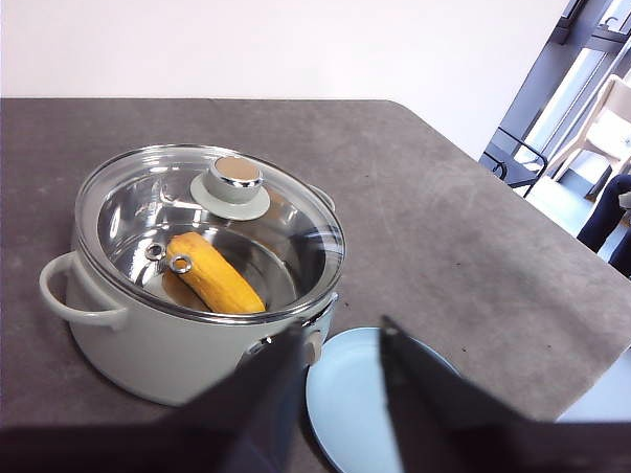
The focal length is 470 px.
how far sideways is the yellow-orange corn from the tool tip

Should be 12.1 cm left.

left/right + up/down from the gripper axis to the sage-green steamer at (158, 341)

The gripper should go 14.0 cm left and 13.0 cm down.

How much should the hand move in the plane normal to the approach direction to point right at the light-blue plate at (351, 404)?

The sideways and vertical offset from the gripper's axis to the light-blue plate at (351, 404) is 0.8 cm right and 25.9 cm down.

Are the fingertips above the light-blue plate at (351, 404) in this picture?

Yes.

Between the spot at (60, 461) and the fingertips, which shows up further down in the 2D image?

In the 2D image, the spot at (60, 461) appears further down.

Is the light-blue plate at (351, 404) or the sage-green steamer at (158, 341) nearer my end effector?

I'd say the sage-green steamer.

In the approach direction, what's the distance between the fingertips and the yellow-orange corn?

About 29.3 cm.

